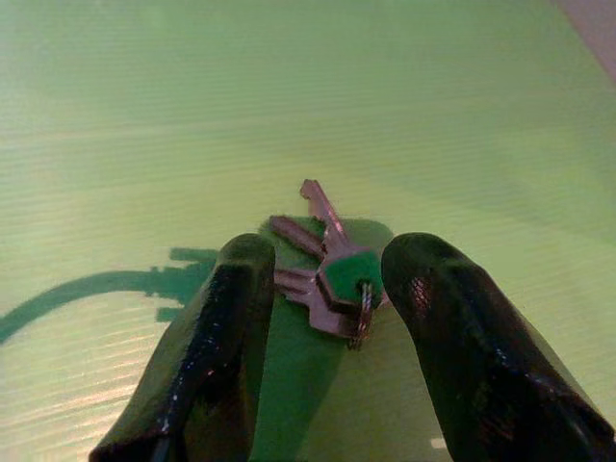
Pixel [132, 154] is at a depth of 5.3in.
Along the camera's viewing axis, the green tabletop @ [290, 86] is 6.3in out.
Of the pair pixel [306, 142] and pixel [427, 301], the one farther out is pixel [306, 142].
In this photo, of pixel [338, 102] and pixel [70, 375], the one closer to the camera is pixel [70, 375].
In this image, the depth of pixel [298, 429] is roughly 4.0in.
Pixel [159, 306] appears at a camera distance of 4.5in.
From the green tabletop @ [290, 86] to pixel [70, 375] it is 5.0in.
